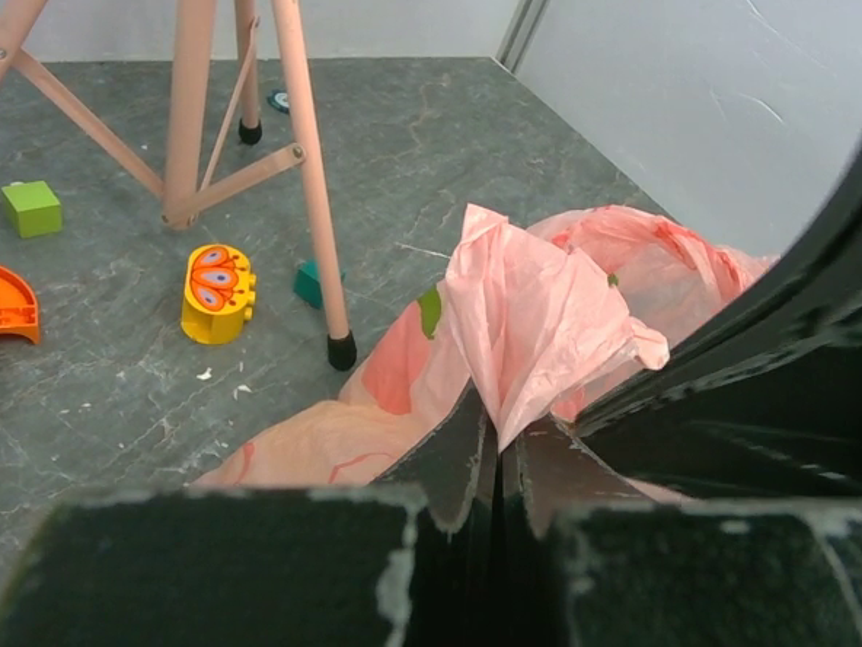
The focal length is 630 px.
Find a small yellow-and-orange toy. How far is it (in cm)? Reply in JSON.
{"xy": [220, 279], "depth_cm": 41.4}
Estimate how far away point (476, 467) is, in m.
0.086
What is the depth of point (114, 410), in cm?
35.9
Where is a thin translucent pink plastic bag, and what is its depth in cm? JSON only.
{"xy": [558, 311], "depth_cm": 10.2}
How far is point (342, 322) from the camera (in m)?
0.424
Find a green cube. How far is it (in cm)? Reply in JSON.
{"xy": [35, 213], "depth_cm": 40.5}
